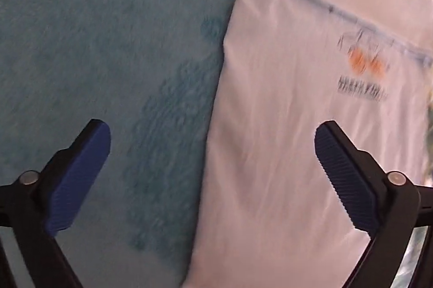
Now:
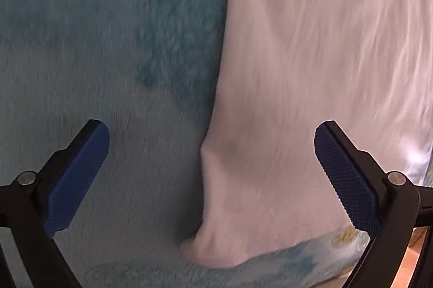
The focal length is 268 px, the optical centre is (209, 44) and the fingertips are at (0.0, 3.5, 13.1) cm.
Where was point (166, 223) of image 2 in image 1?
out of view
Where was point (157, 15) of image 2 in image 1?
[144, 202]
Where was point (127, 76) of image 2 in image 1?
[122, 241]
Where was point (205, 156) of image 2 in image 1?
out of view
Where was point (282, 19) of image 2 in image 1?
[250, 192]
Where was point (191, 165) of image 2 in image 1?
out of view
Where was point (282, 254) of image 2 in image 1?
out of view
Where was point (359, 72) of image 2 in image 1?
[324, 213]
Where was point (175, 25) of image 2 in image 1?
[159, 208]
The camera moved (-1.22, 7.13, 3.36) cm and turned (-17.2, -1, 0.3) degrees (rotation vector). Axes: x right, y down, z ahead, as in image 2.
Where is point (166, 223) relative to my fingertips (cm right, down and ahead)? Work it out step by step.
Same point in image 1: out of view, so can't triangulate
Depth ≈ 15.0 cm
Right of the camera ≈ -2.9 cm
Down from the camera ≈ 12.1 cm
Offset = (right, down, depth) - fingertips = (-2.9, 12.1, 15.0) - (0.0, 3.5, 13.1) = (-2.9, 8.6, 1.9) cm
Between the fingers? no
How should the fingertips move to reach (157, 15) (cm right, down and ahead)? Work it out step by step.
Same point in image 1: (144, 202)
Lens distortion: too large to triangulate
Depth ≈ 14.4 cm
Right of the camera = (x - centre x) · depth / focal length = (157 - 209) · 14.4 / 268 = -2.8 cm
Down from the camera = (y - centre y) · depth / focal length = (15 - 44) · 14.4 / 268 = -1.6 cm
Offset = (right, down, depth) - fingertips = (-2.8, -1.6, 14.4) - (0.0, 3.5, 13.1) = (-2.8, -5.1, 1.3) cm
Between the fingers? no
